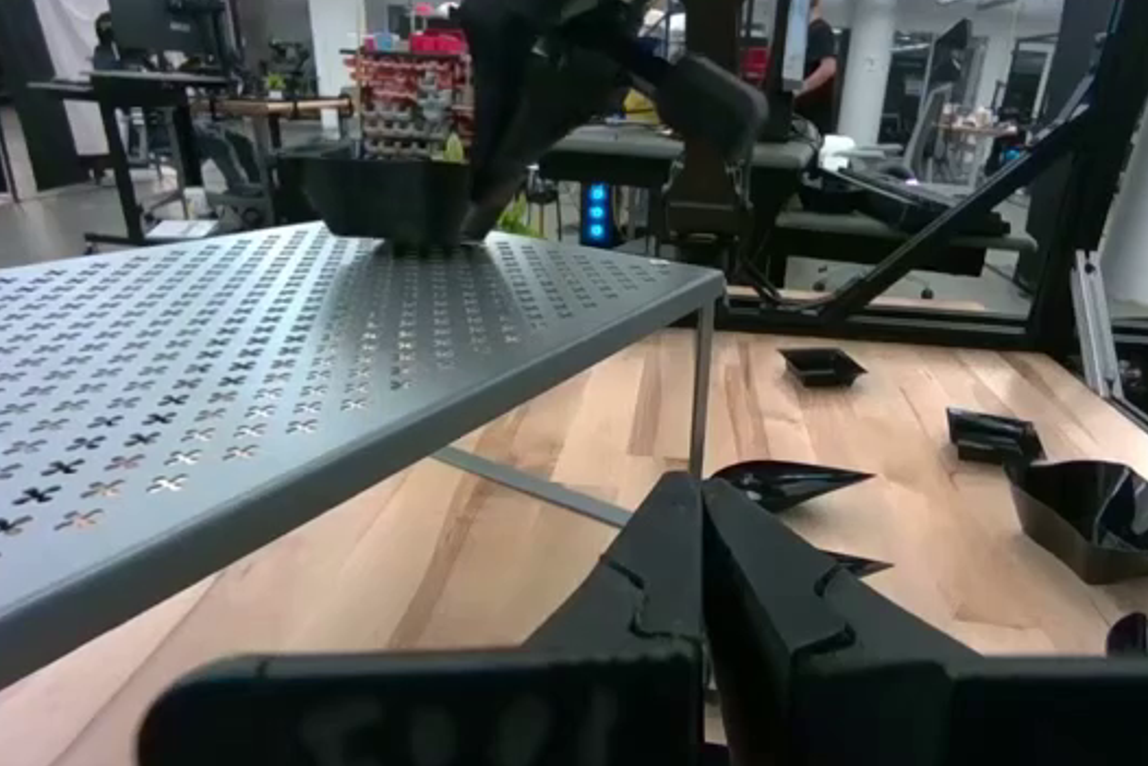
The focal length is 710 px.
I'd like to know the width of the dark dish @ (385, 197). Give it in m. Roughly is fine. 0.04 m
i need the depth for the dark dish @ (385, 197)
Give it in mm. 330 mm
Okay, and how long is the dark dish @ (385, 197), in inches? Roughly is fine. 3 in
